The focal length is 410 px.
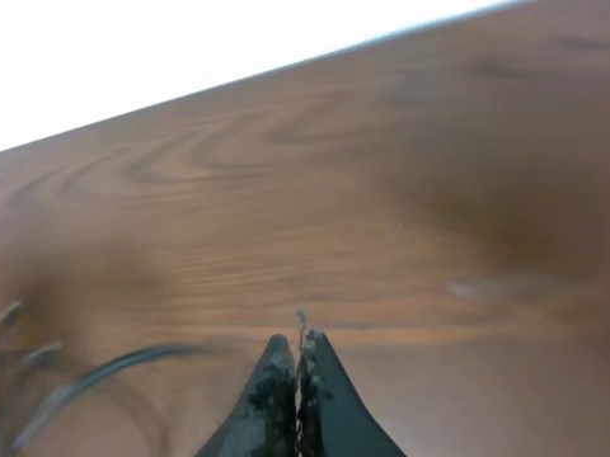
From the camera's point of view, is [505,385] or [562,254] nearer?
[505,385]

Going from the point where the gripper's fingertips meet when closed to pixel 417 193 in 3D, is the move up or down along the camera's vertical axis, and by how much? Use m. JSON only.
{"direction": "up", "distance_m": 0.068}

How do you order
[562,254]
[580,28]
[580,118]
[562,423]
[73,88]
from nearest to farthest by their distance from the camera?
[562,423] < [562,254] < [580,118] < [580,28] < [73,88]

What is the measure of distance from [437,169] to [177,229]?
0.941ft

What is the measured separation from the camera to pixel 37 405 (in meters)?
0.43

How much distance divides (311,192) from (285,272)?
8.9cm

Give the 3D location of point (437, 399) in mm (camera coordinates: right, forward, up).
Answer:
(104, 328, -135)

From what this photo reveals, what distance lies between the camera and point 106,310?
45.3cm

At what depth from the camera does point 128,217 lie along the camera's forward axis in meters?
0.49

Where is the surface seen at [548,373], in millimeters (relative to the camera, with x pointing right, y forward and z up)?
(182, 314, -109)

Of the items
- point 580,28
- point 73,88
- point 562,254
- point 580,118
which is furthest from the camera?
point 73,88

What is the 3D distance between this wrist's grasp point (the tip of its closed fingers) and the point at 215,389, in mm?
321

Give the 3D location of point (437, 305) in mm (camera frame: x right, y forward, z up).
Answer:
(112, 354, -65)

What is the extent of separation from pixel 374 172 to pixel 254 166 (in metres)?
0.14

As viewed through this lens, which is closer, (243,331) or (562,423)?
(562,423)

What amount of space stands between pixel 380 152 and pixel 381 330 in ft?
0.59

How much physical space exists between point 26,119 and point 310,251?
18.09 inches

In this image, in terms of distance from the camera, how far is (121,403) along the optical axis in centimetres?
40.5

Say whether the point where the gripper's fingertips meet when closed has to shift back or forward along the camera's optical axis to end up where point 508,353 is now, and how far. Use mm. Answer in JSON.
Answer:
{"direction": "forward", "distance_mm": 231}

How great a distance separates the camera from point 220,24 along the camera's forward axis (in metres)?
0.45

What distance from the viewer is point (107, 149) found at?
54.9 cm

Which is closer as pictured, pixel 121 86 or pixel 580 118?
pixel 580 118

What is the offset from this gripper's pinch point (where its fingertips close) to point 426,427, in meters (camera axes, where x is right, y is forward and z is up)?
(0.098, 0.228, -0.120)

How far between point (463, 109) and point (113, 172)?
42.7cm

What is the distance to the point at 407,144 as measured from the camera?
421 millimetres

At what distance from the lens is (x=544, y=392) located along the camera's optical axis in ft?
1.02

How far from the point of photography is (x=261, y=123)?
486 millimetres
